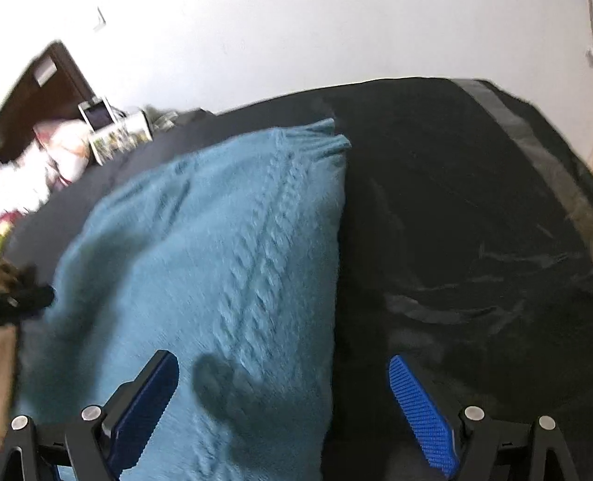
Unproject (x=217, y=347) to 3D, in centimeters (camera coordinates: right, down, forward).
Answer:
(-3.2, 4.4, 10.9)

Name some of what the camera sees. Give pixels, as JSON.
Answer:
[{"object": "blue cable-knit sweater", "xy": [206, 272]}]

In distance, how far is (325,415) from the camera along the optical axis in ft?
0.355

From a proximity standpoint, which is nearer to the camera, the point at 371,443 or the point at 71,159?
the point at 371,443

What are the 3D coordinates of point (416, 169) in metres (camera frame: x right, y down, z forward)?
(0.106, -0.065, 0.236)

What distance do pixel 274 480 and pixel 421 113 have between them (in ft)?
1.158

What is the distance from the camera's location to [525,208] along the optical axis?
0.185 meters

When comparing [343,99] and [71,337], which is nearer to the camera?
[71,337]

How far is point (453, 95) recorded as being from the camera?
12.01 inches

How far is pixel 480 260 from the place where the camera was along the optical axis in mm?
171

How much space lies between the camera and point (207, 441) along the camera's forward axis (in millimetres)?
83

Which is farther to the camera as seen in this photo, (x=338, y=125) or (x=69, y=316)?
(x=338, y=125)

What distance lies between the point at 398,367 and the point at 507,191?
0.199 m

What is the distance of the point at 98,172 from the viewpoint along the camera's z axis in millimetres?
428

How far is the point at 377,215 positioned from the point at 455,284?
3.12 inches

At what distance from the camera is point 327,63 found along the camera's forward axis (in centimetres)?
70.3

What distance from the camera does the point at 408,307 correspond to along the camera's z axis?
16.6cm

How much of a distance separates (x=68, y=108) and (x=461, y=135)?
1484mm
